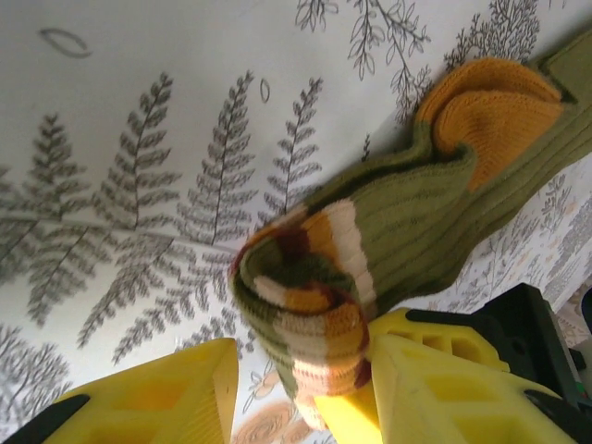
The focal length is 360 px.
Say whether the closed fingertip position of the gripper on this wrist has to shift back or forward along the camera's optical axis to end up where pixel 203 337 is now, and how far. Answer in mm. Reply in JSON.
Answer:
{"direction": "forward", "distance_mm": 22}

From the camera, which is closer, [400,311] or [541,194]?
[400,311]

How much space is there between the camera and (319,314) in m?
0.098

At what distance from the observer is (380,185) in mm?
115

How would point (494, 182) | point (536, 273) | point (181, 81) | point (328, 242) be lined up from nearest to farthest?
point (181, 81) < point (328, 242) < point (494, 182) < point (536, 273)

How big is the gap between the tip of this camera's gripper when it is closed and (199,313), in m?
0.036

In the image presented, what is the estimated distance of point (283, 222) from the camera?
0.109 m

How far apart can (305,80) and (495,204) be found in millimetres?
138

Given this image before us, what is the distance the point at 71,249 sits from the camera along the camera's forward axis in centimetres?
7.6

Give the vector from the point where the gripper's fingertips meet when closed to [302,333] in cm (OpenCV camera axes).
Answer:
(-0.1, -0.5, 0.3)

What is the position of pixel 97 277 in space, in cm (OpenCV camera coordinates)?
(-4.7, 1.3, 8.3)

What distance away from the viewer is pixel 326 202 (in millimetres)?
113

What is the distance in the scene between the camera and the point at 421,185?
0.406 ft

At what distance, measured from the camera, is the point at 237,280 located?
10.6 centimetres

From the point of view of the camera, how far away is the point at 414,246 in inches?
5.70

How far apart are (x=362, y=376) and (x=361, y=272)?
3.5 cm

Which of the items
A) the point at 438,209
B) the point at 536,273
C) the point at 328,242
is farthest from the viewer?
the point at 536,273

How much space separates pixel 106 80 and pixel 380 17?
0.068 metres

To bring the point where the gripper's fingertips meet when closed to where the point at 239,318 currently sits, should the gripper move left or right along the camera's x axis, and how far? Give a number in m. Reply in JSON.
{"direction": "left", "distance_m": 0.022}

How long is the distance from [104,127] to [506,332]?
0.542 feet

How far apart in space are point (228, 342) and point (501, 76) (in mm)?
127

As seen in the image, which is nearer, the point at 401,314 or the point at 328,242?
the point at 328,242

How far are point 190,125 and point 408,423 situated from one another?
0.073 m

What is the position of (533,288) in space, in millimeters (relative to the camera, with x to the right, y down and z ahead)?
(102, 29, 156)

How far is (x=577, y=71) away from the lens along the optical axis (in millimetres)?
157

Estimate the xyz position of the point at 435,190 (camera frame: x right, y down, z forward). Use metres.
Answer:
(0.048, -0.012, 0.128)

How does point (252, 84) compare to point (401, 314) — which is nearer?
point (252, 84)
